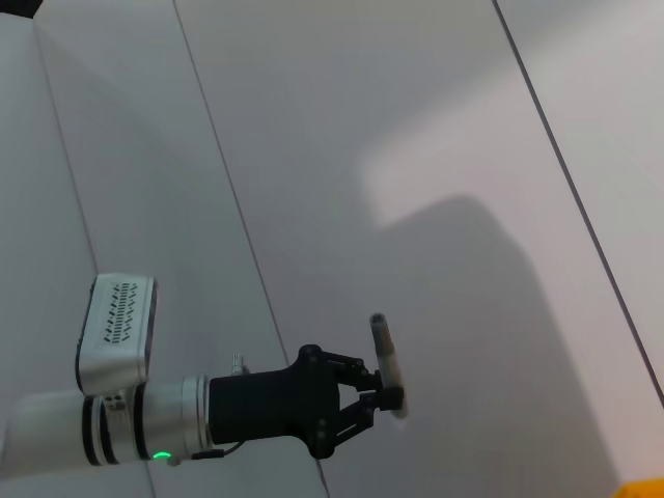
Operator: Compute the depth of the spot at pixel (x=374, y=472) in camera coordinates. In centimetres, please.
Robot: 70.5 centimetres
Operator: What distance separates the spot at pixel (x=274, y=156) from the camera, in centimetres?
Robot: 78.6 centimetres
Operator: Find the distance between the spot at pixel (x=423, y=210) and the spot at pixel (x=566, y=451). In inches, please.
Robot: 10.2 inches
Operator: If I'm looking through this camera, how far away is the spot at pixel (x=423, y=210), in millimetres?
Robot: 641 millimetres
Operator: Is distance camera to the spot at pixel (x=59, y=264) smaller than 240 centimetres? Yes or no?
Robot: yes
